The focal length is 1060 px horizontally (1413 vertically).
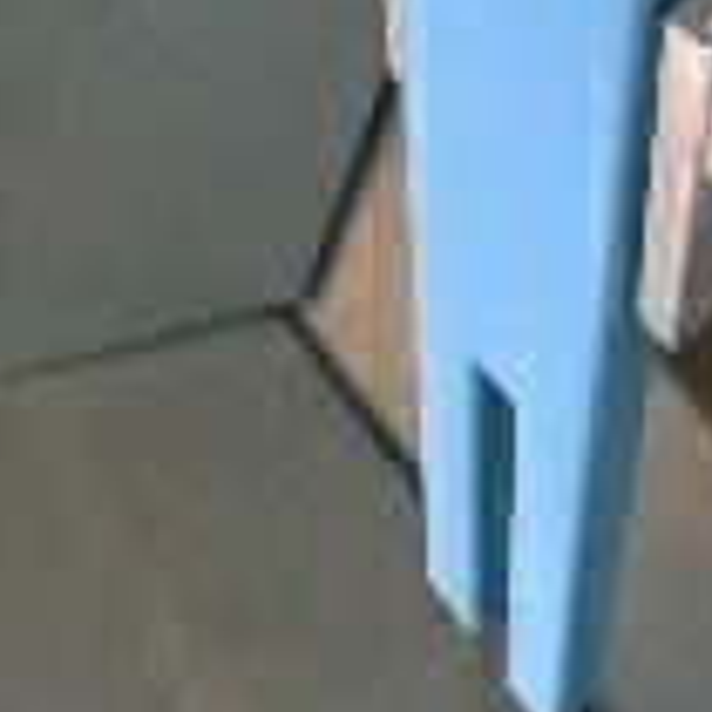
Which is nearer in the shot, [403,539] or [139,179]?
[403,539]

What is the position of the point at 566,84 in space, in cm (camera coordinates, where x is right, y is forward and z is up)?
(2.4, 12.1, 2.4)

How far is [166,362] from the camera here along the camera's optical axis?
0.540 m

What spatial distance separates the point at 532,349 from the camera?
15.8cm

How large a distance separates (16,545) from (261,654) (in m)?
0.127

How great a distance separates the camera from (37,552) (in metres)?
0.509

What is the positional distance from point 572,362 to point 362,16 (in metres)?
0.343

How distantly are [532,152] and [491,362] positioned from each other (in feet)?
0.140

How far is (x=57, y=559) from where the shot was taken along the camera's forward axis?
19.92 inches

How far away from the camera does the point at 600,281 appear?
135mm

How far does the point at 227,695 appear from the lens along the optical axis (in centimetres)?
46.2

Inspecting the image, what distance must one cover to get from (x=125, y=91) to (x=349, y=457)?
15.9 centimetres

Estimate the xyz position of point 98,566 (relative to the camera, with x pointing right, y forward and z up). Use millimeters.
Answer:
(-114, 500, -71)

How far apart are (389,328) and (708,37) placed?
397 mm

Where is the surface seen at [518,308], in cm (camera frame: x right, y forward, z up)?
(2.4, 15.5, 0.5)

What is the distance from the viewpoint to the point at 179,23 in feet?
1.577

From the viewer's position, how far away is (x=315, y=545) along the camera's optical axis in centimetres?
48.3

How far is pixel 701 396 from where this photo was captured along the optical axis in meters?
0.354

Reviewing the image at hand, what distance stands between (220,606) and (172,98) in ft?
0.565
